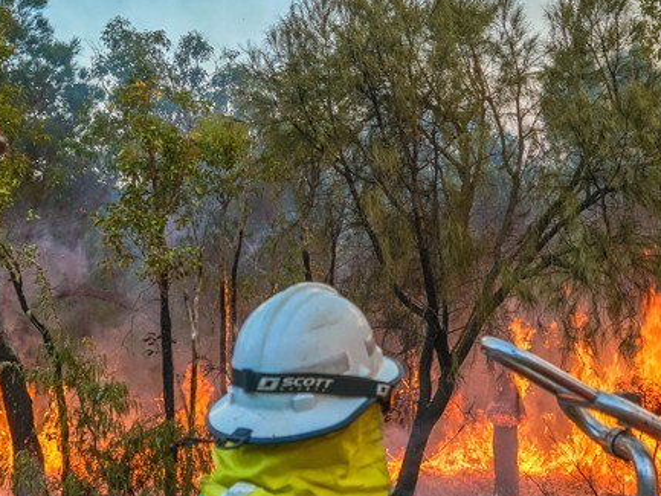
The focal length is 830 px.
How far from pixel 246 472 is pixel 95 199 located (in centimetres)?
2911

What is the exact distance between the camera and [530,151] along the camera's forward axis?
13372 mm

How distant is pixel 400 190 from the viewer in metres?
13.2

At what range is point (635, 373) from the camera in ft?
50.7

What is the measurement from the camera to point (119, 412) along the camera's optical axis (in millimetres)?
9587

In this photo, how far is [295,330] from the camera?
8.49 ft

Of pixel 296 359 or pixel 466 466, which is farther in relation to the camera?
pixel 466 466

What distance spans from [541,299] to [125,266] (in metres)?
6.36

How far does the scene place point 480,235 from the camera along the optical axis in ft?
46.7

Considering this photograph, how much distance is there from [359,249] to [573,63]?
4797 millimetres

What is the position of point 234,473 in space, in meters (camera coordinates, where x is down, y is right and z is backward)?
(0.65, -0.27, -2.45)

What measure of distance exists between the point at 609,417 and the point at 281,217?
509 inches

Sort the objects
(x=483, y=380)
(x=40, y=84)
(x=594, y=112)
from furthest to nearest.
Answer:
1. (x=40, y=84)
2. (x=483, y=380)
3. (x=594, y=112)

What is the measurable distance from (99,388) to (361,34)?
6593mm

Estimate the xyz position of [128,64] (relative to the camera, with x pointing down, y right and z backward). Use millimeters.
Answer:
(-7512, -8126, -34398)

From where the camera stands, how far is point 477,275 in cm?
1363

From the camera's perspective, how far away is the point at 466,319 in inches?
602

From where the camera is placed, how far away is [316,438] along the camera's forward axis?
2.44 metres

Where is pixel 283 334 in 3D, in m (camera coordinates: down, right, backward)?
(0.27, -0.14, -2.58)

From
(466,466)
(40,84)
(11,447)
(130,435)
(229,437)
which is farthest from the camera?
(40,84)

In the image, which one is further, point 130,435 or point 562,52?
point 562,52

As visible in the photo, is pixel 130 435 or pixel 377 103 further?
pixel 377 103

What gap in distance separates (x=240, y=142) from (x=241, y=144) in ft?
0.26
